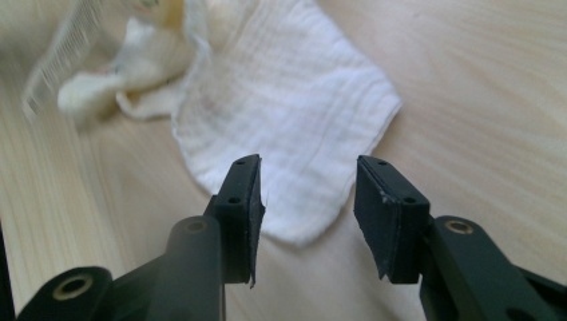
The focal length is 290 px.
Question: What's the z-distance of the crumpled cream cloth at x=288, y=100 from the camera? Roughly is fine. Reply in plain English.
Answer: It's about 16 cm away.

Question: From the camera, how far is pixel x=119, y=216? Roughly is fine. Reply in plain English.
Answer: Roughly 15 cm from the viewpoint.

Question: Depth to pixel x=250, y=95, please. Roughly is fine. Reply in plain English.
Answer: Roughly 17 cm from the viewpoint.

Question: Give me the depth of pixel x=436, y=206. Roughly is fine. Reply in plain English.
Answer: Around 12 cm.

